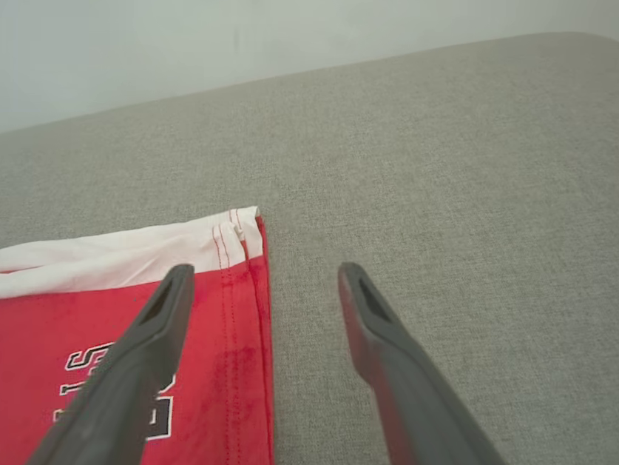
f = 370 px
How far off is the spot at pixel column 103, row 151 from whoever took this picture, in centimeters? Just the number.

31.6

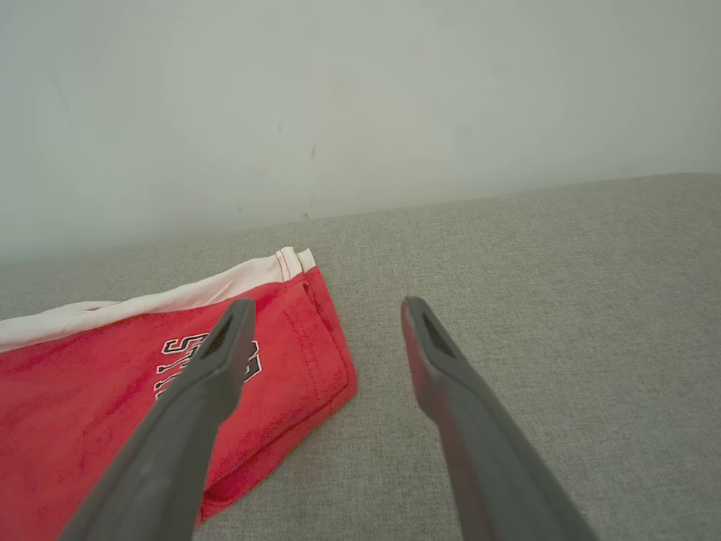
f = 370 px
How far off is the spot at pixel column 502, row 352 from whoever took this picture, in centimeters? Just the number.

21.2

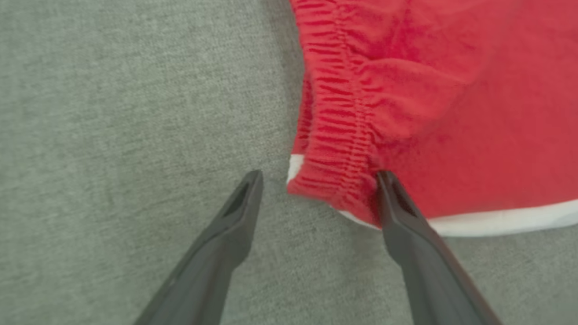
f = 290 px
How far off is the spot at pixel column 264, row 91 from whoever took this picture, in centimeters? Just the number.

10.6

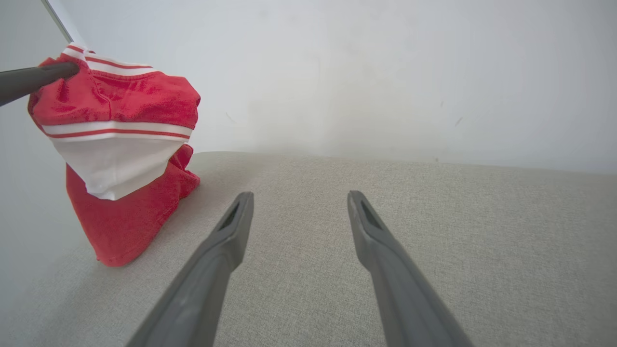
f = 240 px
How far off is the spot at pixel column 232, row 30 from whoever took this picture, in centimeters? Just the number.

51.2

